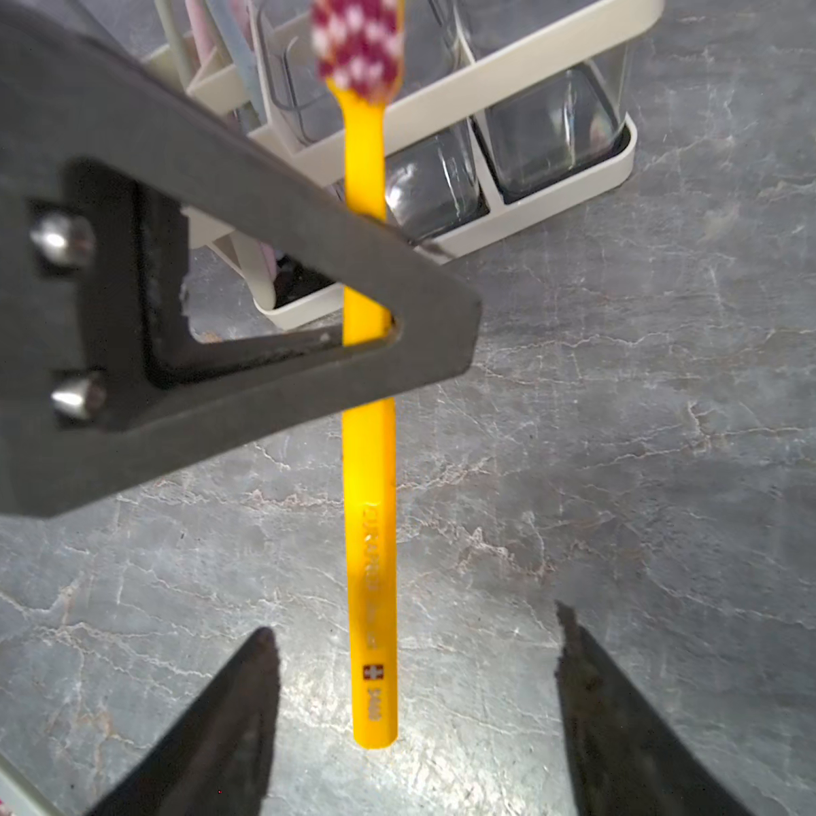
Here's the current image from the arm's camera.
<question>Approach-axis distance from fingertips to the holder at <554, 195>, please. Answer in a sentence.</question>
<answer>The fingertips would draw even with the holder at <554, 195> after a forward move of 20.1 cm.</answer>
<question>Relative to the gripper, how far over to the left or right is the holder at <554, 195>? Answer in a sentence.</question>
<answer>The TCP must translate sideways to align with the holder at <554, 195>, by 7.2 cm right.</answer>
